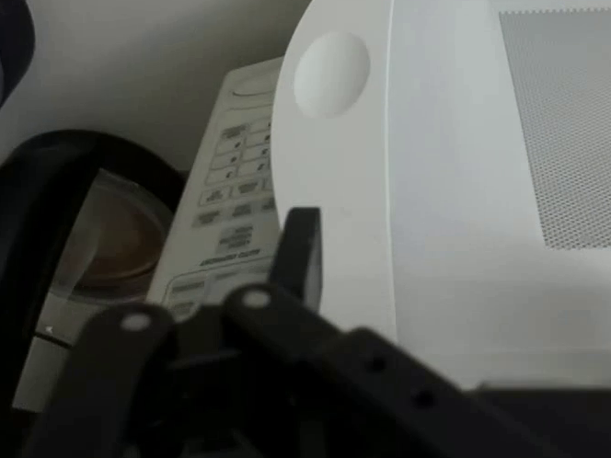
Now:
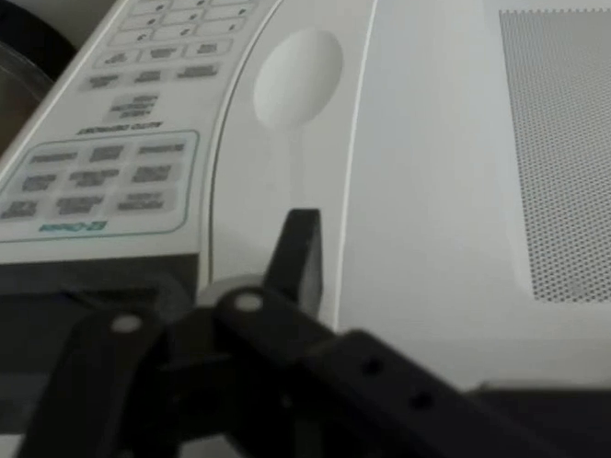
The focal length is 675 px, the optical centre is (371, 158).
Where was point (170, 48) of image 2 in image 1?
[253, 182]
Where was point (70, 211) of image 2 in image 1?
hidden
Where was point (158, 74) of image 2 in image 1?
[249, 207]
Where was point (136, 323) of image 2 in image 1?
on the gripper
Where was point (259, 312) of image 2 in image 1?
on the gripper
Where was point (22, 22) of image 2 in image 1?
[121, 149]
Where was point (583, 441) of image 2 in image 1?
on the gripper
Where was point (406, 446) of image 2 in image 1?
on the gripper
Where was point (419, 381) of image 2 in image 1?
on the gripper
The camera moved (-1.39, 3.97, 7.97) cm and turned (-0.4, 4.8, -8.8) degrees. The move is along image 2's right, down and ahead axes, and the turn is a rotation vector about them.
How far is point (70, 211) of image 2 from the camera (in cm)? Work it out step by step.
In image 1: hidden, so can't triangulate
Estimated depth ≈ 20.0 cm
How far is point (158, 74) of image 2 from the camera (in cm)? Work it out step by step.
In image 1: (249, 207)
Lens distortion: small
Corrected for the turn = (249, 207) rotated by (0.4, -4.8, 8.8) degrees = (184, 179)
Shift in y = 179 - 74 = 105 px
Pixels from centre = 179 - 158 = 21 px
Depth = (focal length · move down - pixels from centre · move ahead) / shift = (675 · 3.97 - 21 · 7.97) / 105 = (2679.75 - 167.37) / 105 = 2512.38 / 105 = 23.9 cm
